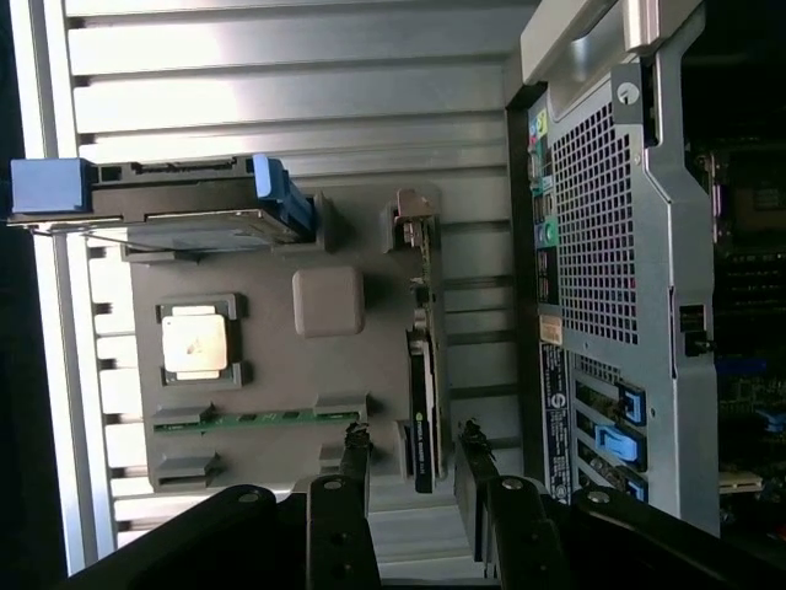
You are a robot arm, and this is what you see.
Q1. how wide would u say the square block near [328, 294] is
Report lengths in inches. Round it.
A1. 1

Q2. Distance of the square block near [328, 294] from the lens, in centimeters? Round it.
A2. 20

